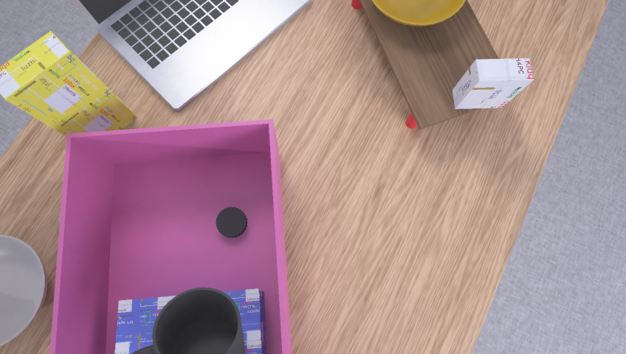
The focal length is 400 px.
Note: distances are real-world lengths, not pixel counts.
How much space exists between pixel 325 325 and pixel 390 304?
0.318ft

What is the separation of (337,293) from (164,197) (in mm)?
296

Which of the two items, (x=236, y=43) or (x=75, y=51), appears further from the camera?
(x=75, y=51)

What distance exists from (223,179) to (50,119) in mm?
235

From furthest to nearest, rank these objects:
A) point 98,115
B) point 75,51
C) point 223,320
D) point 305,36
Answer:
point 75,51
point 305,36
point 98,115
point 223,320

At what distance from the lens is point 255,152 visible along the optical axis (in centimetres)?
61.8

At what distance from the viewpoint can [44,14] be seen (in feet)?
5.062

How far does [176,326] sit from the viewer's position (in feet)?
1.526

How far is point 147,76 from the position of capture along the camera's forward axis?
0.645 meters

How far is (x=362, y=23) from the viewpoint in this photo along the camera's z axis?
0.691m

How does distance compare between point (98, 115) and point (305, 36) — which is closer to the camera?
point (98, 115)

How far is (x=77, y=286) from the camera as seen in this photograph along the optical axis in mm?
493

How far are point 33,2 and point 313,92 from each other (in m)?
1.511

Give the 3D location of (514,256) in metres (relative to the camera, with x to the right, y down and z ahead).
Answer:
(0.675, 0.266, 1.341)

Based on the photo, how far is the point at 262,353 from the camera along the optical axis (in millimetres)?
495

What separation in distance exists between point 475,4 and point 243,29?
1.340ft

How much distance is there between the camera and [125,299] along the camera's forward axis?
0.566 metres

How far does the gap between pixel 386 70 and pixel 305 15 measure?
17.0cm

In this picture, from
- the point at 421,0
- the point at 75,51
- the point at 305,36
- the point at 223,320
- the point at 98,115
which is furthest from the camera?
the point at 75,51

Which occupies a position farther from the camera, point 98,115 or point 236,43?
point 236,43

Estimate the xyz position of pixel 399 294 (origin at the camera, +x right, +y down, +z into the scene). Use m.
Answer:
(0.125, 0.170, 0.578)

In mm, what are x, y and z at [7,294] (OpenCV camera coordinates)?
(-432, 166, 564)

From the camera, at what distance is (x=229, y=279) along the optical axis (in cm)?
57.6
